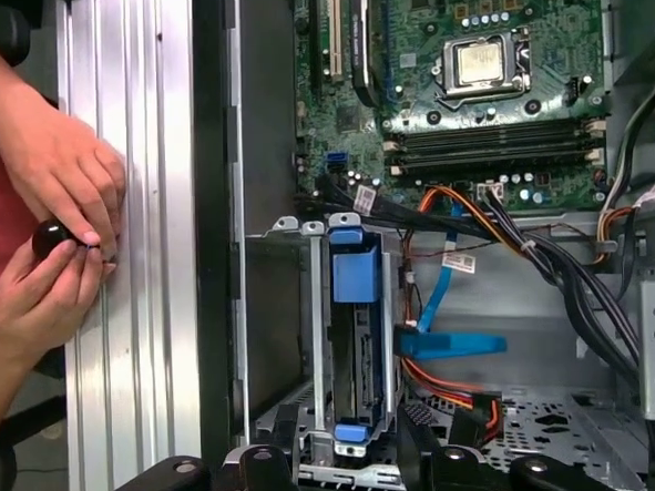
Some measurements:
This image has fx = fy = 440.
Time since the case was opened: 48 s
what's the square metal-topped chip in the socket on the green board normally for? It's a CPU, which runs the computer's programs and calculations.
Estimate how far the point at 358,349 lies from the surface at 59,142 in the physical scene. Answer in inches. 15.4 inches
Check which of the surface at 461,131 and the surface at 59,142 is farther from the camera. the surface at 59,142
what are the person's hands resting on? the ridged silver metal surface
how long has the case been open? The case has been open for 48 seconds.
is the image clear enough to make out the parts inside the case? Yes, it's reasonably lit and sharp enough to make out the main parts.
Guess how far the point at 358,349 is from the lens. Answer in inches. 9.4 inches
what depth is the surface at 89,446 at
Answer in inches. 18.7 inches
